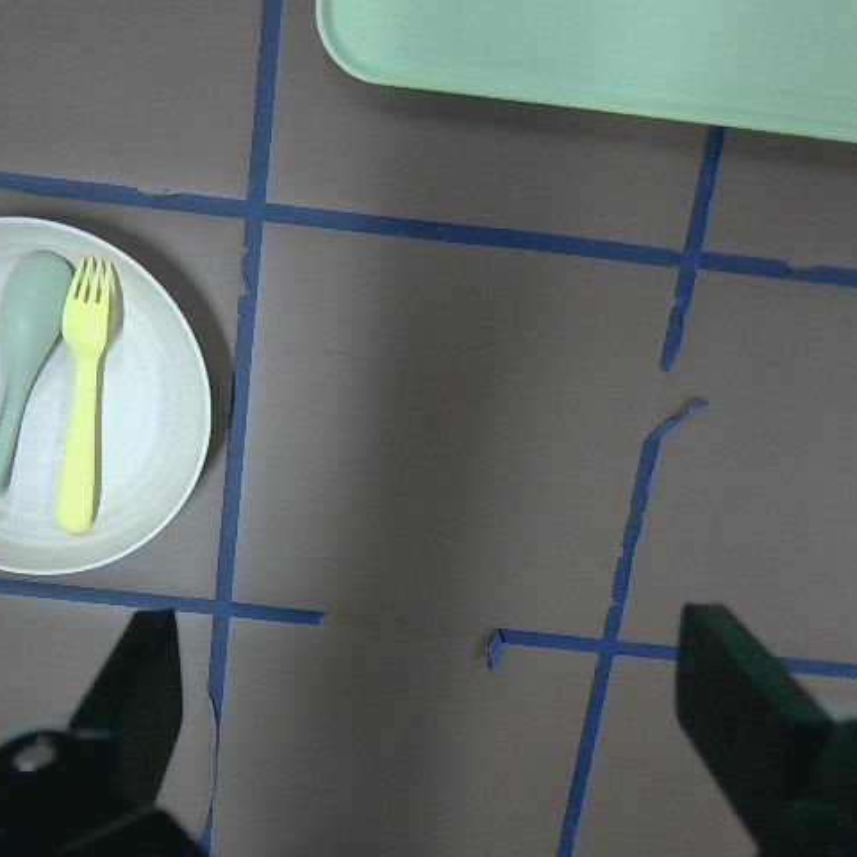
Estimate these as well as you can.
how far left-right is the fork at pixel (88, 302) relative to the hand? Left by 6.5 inches
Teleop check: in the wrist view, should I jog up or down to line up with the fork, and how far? Up by 1.7 inches
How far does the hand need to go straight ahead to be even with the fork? 11.5 inches
